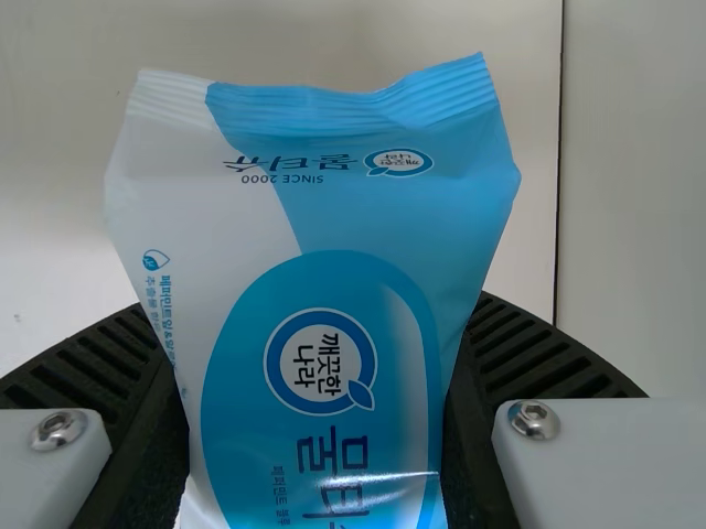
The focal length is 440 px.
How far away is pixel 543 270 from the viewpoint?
194mm

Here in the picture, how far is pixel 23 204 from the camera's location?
16.0cm

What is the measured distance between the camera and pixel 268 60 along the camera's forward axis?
0.169 m

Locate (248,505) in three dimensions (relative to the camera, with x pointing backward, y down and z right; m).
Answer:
(-0.081, 0.045, -0.020)

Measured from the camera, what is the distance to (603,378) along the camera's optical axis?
7.7 cm

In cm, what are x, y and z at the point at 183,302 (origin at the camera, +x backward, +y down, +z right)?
(-7.5, 0.7, -3.0)

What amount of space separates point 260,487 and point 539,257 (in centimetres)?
15.8

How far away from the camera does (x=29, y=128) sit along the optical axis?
0.158 metres

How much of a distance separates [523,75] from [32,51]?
192mm

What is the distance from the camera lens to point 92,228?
0.539ft

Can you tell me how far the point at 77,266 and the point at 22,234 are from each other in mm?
22

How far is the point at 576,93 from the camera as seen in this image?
0.597ft

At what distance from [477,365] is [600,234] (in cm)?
12.7

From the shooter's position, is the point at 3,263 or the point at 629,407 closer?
the point at 629,407

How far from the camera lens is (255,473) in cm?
7.9

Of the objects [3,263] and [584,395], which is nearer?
[584,395]

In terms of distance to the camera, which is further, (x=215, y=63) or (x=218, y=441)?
(x=215, y=63)
